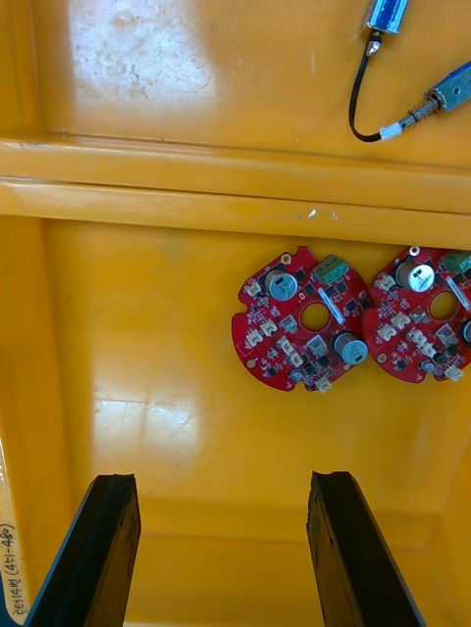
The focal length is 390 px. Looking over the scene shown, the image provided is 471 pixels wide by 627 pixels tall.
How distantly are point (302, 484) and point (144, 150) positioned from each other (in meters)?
0.267

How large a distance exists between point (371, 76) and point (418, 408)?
0.713ft

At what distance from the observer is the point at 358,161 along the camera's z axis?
0.692 feet

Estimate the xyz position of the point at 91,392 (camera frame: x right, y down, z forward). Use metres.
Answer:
(-0.095, 0.063, 0.273)

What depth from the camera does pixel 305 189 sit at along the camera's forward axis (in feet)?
0.530

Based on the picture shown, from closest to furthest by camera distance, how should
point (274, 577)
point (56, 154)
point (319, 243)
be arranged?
point (56, 154), point (319, 243), point (274, 577)

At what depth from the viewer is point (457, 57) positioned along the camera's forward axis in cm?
19.9

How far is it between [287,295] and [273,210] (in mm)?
67

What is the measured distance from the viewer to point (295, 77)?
0.669 ft

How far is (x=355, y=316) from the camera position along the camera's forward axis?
24.4cm

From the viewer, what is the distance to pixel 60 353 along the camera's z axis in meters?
0.263

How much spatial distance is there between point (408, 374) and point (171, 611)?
0.239 m

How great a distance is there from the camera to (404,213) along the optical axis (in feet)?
0.538

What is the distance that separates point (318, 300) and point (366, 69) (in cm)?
12.9

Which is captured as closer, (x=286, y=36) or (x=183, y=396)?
(x=286, y=36)

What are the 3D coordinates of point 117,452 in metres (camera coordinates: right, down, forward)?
(-0.083, 0.113, 0.292)

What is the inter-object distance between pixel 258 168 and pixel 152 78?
95 millimetres

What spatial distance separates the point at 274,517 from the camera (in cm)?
31.3

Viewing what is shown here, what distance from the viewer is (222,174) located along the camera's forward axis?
160mm

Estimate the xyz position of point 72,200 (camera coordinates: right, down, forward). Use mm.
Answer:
(-66, -44, 164)

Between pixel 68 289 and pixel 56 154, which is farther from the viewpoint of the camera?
pixel 68 289

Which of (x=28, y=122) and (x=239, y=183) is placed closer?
(x=239, y=183)

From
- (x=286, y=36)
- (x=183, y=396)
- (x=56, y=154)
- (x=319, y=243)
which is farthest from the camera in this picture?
(x=183, y=396)
